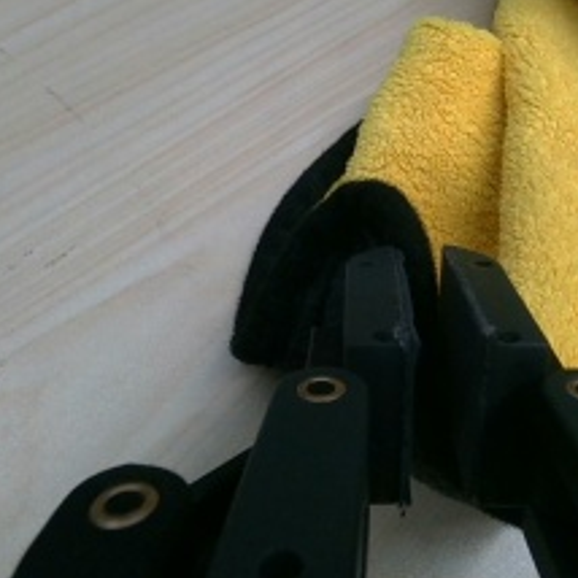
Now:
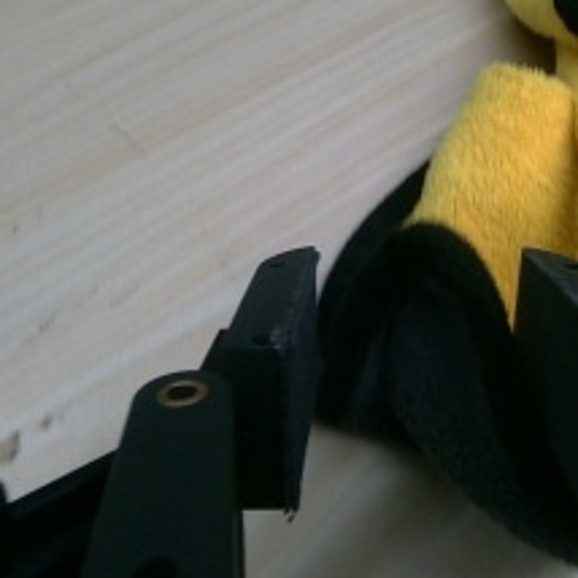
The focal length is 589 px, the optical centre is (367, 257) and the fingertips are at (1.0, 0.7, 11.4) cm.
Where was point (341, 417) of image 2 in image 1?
[275, 360]
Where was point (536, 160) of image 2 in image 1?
[464, 112]
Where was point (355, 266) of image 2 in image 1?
[291, 220]
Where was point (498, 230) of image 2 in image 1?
[428, 180]
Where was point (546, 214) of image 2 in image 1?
[475, 163]
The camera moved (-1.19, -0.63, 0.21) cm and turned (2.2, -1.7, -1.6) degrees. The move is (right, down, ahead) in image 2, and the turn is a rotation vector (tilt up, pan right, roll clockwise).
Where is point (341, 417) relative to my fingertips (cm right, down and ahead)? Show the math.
Same point in image 1: (275, 360)
Lens distortion: small
Corrected for the turn = (275, 360) rotated by (-2.2, 1.7, 1.6) degrees = (289, 381)
Disparity in x = 289 - 341 = -52 px
Pixels from centre = 289 - 367 = -78 px
Depth = (focal length * move right - pixels from centre * move ahead) / disparity = (589 * (-1.19) - (-78) * 0.21) / (-52) = (-700.91 - (-16.38)) / (-52) = -684.53 / (-52) = 13.2 cm
Right of the camera = (x - centre x) * depth / focal length = (341 - 367) * 13.2 / 589 = -0.6 cm
Down from the camera = (y - centre y) * depth / focal length = (417 - 257) * 13.2 / 589 = 3.6 cm
From the fingertips = (right, down, depth) - fingertips = (-0.6, 3.6, 13.2) - (1.0, 0.7, 11.4) = (-1.6, 2.9, 1.8) cm
Between the fingers? no
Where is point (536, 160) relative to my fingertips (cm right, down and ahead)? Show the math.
Same point in image 1: (464, 112)
Lens distortion: small
Corrected for the turn = (464, 112) rotated by (-2.2, 1.7, 1.6) degrees = (485, 138)
Disparity in x = 485 - 536 = -51 px
Pixels from centre = 485 - 367 = 118 px
Depth = (focal length * move right - pixels from centre * move ahead) / disparity = (589 * (-1.19) - 118 * 0.21) / (-51) = (-700.91 - 24.78) / (-51) = -725.69 / (-51) = 14.2 cm
Right of the camera = (x - centre x) * depth / focal length = (536 - 367) * 14.2 / 589 = 4.1 cm
Down from the camera = (y - centre y) * depth / focal length = (160 - 257) * 14.2 / 589 = -2.3 cm
From the fingertips = (right, down, depth) - fingertips = (4.1, -2.3, 14.2) - (1.0, 0.7, 11.4) = (3.1, -3.0, 2.8) cm
Between the fingers? no
